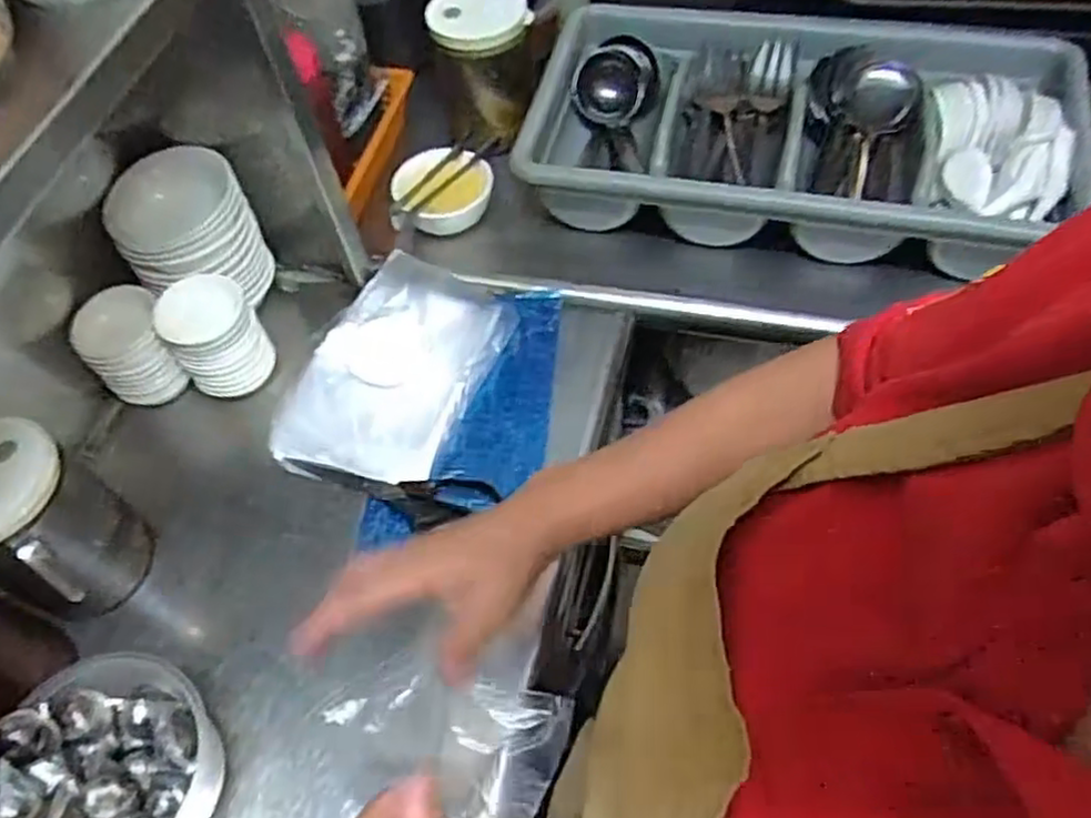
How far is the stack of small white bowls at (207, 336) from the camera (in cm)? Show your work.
Edges: (180, 279), (247, 395)
Real span ≈ 11.8 cm
Span in the image = √((247 − 180)² + (395 − 279)²) = 134 px
Focal length ≈ 780 px
Distance = focal length × real span ÷ span in the image = 780 × 11.8 ÷ 134 = 68.7 cm
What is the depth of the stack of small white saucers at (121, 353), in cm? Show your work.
Edges: (104, 289), (153, 407)
Real span ≈ 11.4 cm
Span in the image = √((153 − 104)² + (407 − 289)²) = 128 px
Distance = focal length × real span ÷ span in the image = 780 × 11.4 ÷ 128 = 69.5 cm
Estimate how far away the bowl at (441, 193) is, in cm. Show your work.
Edges: (389, 188), (493, 188)
Real span ≈ 10.5 cm
Span in the image = 493 − 389 = 104 px
Distance = focal length × real span ÷ span in the image = 780 × 10.5 ÷ 104 = 78.8 cm
